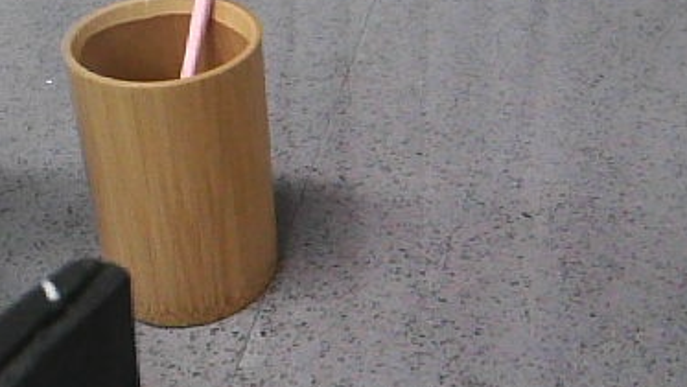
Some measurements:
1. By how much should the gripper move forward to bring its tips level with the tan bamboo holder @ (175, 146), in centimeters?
23.3cm.
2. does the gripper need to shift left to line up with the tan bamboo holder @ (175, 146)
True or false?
True.
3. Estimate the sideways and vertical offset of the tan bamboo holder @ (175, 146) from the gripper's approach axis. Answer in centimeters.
9.7cm to the left / 8.7cm down.
